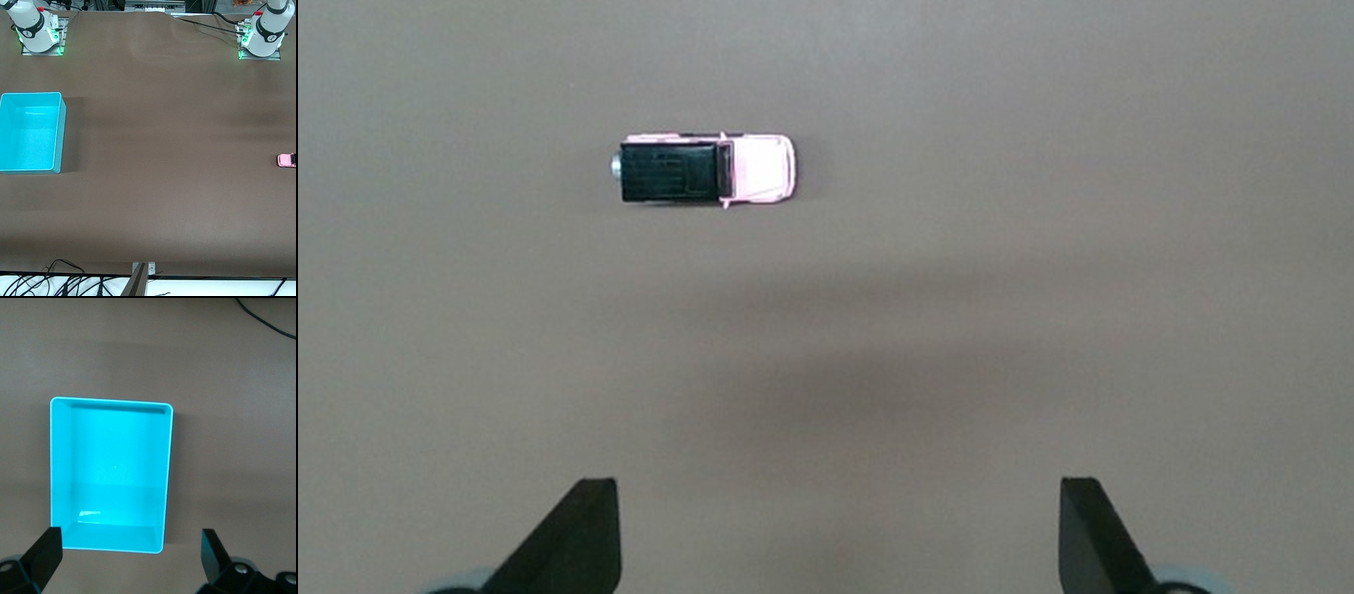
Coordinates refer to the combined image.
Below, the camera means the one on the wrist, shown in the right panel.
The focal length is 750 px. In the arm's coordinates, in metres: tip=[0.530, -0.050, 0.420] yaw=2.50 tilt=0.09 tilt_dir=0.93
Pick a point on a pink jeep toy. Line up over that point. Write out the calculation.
Pink jeep toy: pixel (707, 170)
Spot straight below the gripper: (875, 191)
Gap right in the image ≈ -0.123 m
Gap up in the image ≈ 0.024 m
Image right, in the arm's axes = (cos(yaw), sin(yaw)) = (cos(2.50), sin(2.50)) = (-0.801, 0.598)
Image up, in the arm's axes = (-sin(yaw), cos(yaw)) = (-0.598, -0.801)
Move = gap right · image right + gap up · image up = -0.123 · (-0.801, 0.598) + 0.024 · (-0.598, -0.801) = (0.084, -0.093) m
New position = tip + move = (0.530, -0.050) + (0.084, -0.093) = (0.614, -0.143) m
Distance to move = √(0.084² + (-0.093)²) = 0.125 m
Lined up to begin with (within 0.02 m)? 0.125 ≥ 0.02, so no
